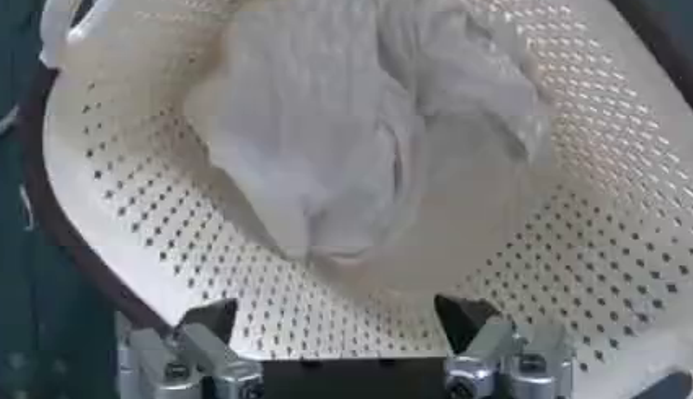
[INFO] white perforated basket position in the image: column 609, row 209
